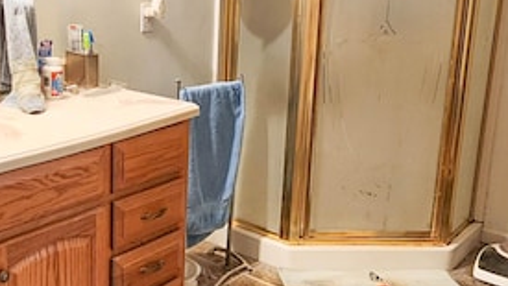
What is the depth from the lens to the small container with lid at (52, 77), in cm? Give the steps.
Edges: (52, 56), (54, 97)
Real span parallel to the image plane ≈ 13.6 cm
Span in the image = √((54 − 52)² + (97 − 56)²) = 41 px
Focal length ≈ 640 px
Distance from the camera = focal length × real span ÷ span in the image = 640 × 13.6 ÷ 41 = 212.3 cm
